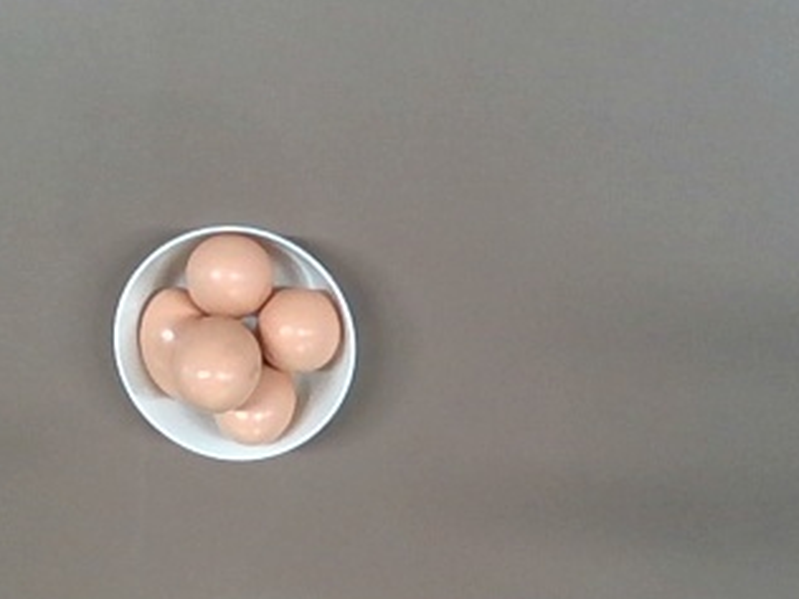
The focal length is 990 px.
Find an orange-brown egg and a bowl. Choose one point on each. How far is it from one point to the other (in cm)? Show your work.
Orange-brown egg: at (259, 422), depth ≈ 49.1 cm
Bowl: at (320, 392), depth ≈ 50.0 cm
Offset across the image ≈ 3.4 cm
Depth offset = 50.0 − 49.1 = 0.9 cm
Total distance = √(offset across the image² + depth offset²) = √(3.4² + 0.9²) = 3.5 cm
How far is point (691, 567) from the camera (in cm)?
56.1
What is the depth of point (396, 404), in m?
0.537
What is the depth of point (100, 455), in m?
0.561
